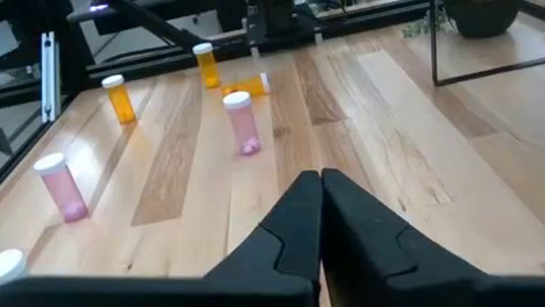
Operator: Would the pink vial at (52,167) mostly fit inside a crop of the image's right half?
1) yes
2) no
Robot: 2
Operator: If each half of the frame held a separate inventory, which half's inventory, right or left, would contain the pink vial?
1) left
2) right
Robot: 1
